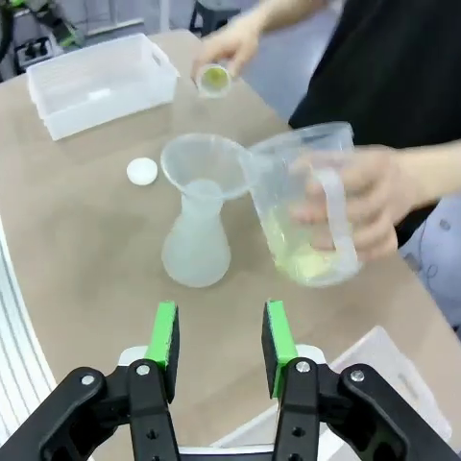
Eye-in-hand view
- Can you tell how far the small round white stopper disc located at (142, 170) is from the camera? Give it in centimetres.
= 60.0
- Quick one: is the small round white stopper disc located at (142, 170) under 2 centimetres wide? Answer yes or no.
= no
